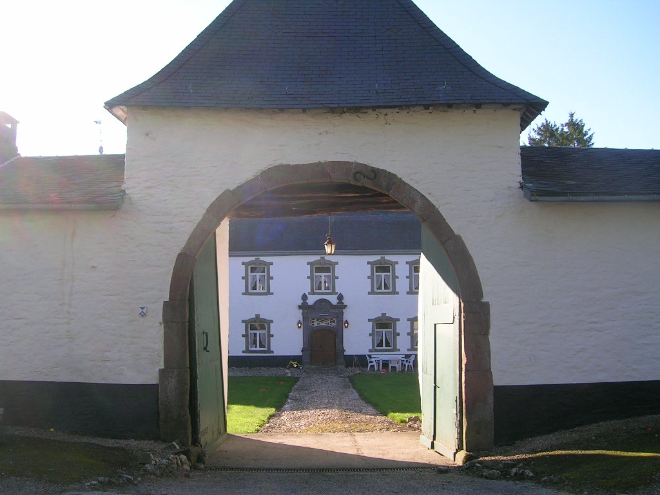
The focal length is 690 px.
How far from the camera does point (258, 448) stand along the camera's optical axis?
1008cm

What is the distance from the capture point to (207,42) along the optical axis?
970cm

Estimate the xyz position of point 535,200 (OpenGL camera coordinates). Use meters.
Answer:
(2.46, 0.56, -8.27)

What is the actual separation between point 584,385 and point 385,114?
410 cm

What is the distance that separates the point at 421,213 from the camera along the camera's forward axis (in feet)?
28.0

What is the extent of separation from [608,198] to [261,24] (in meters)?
5.29

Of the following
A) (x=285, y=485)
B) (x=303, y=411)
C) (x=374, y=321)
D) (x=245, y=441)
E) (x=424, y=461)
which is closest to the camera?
(x=285, y=485)

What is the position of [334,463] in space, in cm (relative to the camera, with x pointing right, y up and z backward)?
(6, -275, -884)

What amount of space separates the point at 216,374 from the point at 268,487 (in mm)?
3213

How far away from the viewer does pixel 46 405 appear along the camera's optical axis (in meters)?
8.34

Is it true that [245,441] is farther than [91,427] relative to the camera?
Yes

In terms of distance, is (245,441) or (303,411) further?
(303,411)

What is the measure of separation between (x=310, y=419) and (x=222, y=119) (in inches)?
314

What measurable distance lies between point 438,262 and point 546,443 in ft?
9.36

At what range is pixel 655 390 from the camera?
8367mm

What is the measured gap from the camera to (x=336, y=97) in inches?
340

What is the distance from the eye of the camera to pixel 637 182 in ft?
28.8

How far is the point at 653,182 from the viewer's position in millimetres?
8812

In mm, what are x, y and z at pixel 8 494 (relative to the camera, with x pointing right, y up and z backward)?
(-2682, -2058, -5773)

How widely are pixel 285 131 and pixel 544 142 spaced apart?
33.9m

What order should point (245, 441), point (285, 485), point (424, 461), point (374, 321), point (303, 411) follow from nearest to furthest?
point (285, 485) < point (424, 461) < point (245, 441) < point (303, 411) < point (374, 321)

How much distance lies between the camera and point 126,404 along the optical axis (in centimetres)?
827

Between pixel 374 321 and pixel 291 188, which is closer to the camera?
pixel 291 188
